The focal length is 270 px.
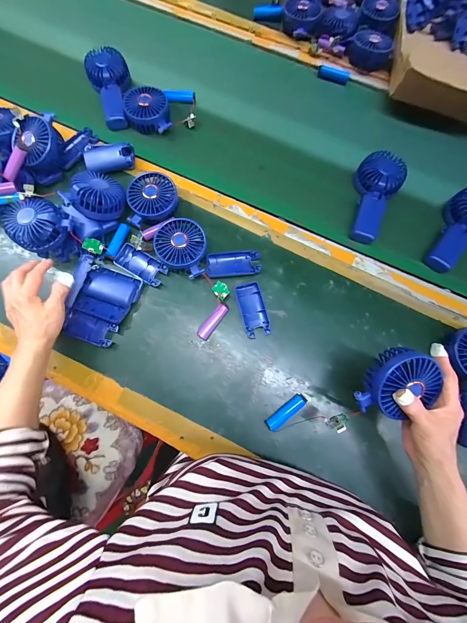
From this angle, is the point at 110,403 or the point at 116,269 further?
the point at 116,269

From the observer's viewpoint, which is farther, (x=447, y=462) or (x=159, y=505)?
(x=447, y=462)

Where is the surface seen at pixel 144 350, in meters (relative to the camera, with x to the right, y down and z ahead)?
(-0.149, 0.065, 0.450)

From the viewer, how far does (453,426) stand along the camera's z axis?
0.315 metres

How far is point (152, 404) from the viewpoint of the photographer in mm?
424

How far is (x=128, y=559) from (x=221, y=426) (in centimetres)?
23.6

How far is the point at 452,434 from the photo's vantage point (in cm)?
31.2

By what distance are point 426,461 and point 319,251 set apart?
34.6 centimetres

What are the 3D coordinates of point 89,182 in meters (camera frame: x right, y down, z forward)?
(-0.243, -0.217, 0.452)

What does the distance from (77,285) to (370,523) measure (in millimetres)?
503

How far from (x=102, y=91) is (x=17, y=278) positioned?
0.454 meters

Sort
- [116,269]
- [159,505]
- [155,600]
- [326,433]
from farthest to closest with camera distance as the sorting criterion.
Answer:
[116,269] → [326,433] → [159,505] → [155,600]

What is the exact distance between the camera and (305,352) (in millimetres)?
459

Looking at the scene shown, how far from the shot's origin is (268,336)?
457mm

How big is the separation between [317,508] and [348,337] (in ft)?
0.870

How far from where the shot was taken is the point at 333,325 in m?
0.466

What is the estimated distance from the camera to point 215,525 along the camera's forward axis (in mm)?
226

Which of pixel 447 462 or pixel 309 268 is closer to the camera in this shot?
pixel 447 462

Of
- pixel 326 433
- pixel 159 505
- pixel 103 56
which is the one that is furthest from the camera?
pixel 103 56

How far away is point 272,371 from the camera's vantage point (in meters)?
0.443

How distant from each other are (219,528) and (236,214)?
1.538 feet

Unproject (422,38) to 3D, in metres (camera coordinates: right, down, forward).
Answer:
(0.487, -0.706, 0.694)

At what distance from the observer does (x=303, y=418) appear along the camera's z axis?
42.3cm
